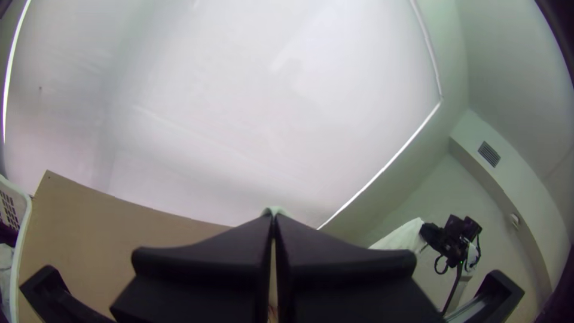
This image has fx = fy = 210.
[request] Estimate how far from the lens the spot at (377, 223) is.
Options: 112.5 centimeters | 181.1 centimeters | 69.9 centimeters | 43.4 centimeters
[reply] 181.1 centimeters
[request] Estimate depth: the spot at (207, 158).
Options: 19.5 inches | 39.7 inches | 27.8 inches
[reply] 27.8 inches
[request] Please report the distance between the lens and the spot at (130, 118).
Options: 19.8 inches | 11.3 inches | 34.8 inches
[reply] 19.8 inches
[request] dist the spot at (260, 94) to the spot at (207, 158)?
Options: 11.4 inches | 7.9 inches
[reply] 11.4 inches
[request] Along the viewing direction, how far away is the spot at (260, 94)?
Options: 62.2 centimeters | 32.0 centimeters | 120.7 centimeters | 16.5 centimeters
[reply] 62.2 centimeters
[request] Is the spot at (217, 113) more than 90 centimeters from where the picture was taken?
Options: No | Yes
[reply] No
